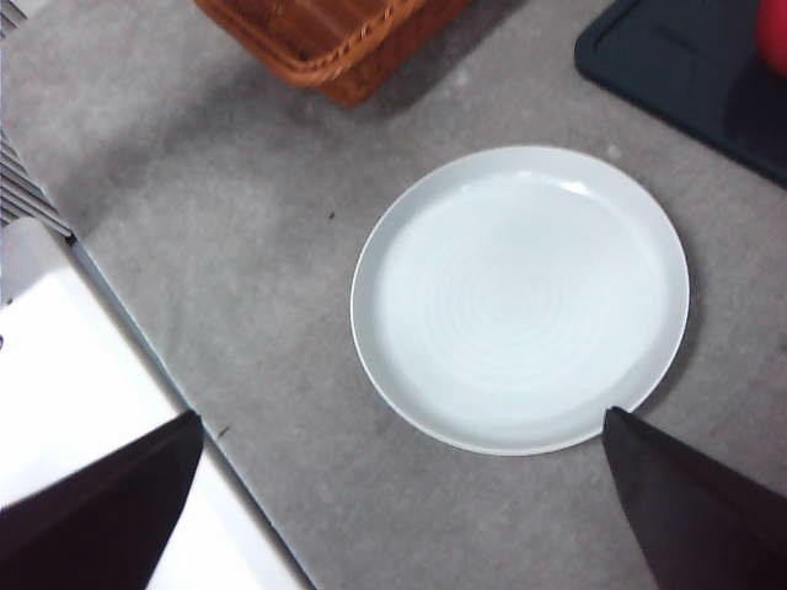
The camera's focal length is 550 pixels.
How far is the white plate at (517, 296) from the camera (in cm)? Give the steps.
Actual span ~ 18.6 cm
Edge pixels: (381, 395), (658, 204)
Span in pixels = sqrt((658 - 381)**2 + (395 - 204)**2) = 336 px
Distance from the camera = focal length * actual span / span in pixels = 550 * 18.6 / 336 = 30.4 cm
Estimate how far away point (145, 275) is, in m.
0.416
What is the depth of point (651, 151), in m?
0.341
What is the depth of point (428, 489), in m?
0.298
